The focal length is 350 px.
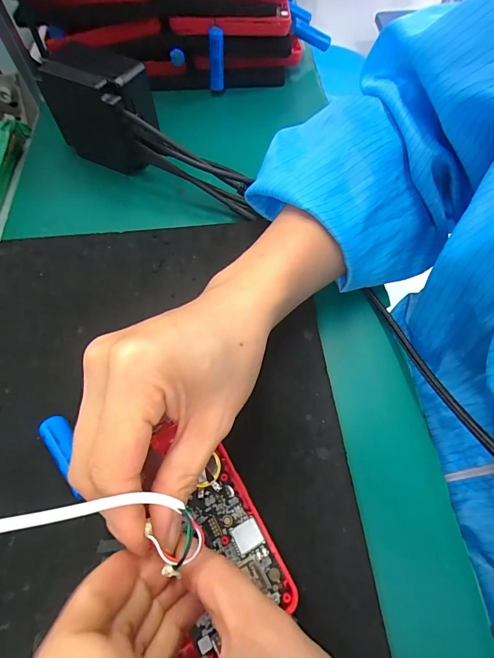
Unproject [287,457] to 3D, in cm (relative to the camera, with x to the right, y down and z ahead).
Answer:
(2.3, 7.4, 19.8)

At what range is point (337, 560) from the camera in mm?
177

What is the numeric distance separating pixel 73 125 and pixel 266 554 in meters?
0.36

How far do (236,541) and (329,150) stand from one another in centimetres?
22.9

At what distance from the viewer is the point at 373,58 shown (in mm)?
249

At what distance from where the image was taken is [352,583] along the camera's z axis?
173 mm

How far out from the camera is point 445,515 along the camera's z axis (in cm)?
19.9

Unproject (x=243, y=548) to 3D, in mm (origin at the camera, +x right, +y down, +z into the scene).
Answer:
(-2, 109, 172)

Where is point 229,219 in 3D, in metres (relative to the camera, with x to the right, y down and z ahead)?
(-0.015, -0.096, 0.303)

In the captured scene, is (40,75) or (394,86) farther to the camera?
(40,75)

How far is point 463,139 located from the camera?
194 mm

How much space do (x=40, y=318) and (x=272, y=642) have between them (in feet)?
0.74

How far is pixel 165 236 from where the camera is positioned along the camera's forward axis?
0.900ft

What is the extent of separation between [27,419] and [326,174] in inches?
9.23

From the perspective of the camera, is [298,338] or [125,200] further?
[125,200]

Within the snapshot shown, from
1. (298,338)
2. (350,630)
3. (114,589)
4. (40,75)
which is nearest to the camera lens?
(114,589)

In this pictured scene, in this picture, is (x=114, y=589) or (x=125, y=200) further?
(x=125, y=200)

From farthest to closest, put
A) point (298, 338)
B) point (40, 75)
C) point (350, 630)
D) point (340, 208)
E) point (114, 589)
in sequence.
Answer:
point (40, 75) > point (298, 338) > point (340, 208) > point (350, 630) > point (114, 589)

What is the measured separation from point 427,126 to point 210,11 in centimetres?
27.1

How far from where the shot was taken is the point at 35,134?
0.34 m

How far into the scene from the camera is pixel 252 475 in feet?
0.63

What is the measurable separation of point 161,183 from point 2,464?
0.833 feet

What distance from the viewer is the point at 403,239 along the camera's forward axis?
0.23 meters
